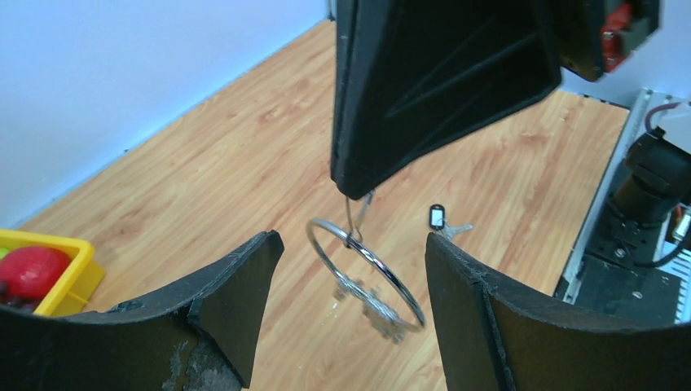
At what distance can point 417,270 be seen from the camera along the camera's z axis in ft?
1.515

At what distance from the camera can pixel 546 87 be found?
107 mm

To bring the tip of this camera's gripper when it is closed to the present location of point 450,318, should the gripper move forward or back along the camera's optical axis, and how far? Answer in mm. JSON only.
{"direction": "back", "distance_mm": 37}

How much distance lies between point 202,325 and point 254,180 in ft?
1.712

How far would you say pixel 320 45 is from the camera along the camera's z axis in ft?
2.728

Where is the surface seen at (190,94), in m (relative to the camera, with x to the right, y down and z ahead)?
(-0.333, -0.215, 0.722)

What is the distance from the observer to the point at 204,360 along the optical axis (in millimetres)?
78

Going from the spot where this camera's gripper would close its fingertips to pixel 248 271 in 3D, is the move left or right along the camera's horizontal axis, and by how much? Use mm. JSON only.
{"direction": "left", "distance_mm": 31}

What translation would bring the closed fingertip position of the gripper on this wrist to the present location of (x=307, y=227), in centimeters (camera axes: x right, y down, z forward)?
(-6.1, 2.3, 35.2)

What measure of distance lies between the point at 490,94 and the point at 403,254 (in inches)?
14.95

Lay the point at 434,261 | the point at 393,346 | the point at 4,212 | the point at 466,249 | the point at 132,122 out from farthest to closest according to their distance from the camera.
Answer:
1. the point at 132,122
2. the point at 4,212
3. the point at 466,249
4. the point at 393,346
5. the point at 434,261

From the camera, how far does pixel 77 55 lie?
544mm

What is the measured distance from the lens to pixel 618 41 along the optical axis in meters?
0.088

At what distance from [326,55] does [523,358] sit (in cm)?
82.3

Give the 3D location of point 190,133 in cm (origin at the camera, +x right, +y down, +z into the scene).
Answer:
(-30.6, -12.4, 66.4)

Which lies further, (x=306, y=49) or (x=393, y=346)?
(x=306, y=49)

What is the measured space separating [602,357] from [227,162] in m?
0.619

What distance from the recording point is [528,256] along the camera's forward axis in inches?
18.17

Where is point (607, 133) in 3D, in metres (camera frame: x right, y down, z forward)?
(0.431, -0.110, 0.588)

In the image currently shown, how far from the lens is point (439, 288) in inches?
4.88

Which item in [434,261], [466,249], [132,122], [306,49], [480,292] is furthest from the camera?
[306,49]

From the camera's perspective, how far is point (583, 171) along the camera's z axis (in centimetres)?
54.3

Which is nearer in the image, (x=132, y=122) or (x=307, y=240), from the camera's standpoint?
(x=307, y=240)

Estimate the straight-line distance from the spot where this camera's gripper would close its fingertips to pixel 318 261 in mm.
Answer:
339

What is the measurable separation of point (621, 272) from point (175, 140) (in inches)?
28.74

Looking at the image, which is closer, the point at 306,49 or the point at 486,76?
the point at 486,76

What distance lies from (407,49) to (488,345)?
0.257ft
